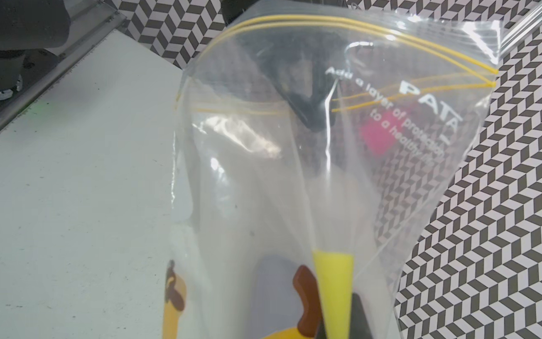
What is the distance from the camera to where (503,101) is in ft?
1.917

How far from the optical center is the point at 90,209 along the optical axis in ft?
1.302

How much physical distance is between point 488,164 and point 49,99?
2.705 feet

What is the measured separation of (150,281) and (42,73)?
32.0 centimetres

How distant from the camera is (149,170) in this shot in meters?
0.483

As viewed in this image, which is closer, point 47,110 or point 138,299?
point 138,299

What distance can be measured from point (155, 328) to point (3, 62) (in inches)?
12.96

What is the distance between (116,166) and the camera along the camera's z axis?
0.452 m

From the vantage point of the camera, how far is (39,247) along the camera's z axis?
13.58 inches

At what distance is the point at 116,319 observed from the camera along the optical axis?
1.143 feet

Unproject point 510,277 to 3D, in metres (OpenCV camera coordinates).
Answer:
(0.449, 0.190, 0.475)

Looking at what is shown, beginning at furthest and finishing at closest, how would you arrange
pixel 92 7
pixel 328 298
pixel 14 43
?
pixel 92 7, pixel 14 43, pixel 328 298

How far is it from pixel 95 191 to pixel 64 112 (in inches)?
5.12

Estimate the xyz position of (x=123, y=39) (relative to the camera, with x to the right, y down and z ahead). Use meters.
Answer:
(-0.297, -0.254, 0.616)

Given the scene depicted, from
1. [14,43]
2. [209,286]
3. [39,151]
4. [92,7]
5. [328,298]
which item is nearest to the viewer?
[328,298]

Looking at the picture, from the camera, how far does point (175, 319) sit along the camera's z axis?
0.323 meters

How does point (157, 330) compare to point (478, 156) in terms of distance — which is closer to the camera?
point (157, 330)

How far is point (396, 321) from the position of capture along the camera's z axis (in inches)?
25.43

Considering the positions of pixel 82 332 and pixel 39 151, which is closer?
pixel 82 332

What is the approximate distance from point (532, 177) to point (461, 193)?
14.5 centimetres

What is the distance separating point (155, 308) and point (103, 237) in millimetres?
102

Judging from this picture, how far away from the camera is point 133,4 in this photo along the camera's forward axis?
23.72 inches

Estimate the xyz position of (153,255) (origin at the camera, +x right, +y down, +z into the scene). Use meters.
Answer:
(-0.150, 0.104, 0.412)
